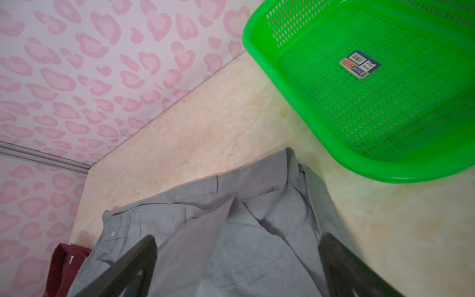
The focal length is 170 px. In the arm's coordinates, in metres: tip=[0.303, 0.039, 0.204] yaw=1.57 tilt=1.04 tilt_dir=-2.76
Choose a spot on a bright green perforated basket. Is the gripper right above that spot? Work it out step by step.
Bright green perforated basket: at (391, 122)
Where the gripper would land: (303, 240)
Gap right in the image ~ 0.141 m
Gap up in the image ~ 0.138 m
Image right, in the arm's axes = (cos(yaw), sin(yaw)) = (cos(1.57), sin(1.57)) = (0.001, 1.000)
Image up, in the arm's axes = (-sin(yaw), cos(yaw)) = (-1.000, 0.001)
Move = gap right * image right + gap up * image up = 0.141 * (0.001, 1.000) + 0.138 * (-1.000, 0.001) = (-0.138, 0.141) m
Target = tip + move = (0.303, 0.039) + (-0.138, 0.141) = (0.165, 0.180) m
Distance to move = sqrt((-0.138)**2 + 0.141**2) = 0.197 m
Lined up (within 0.02 m)? 0.197 >= 0.02, so no
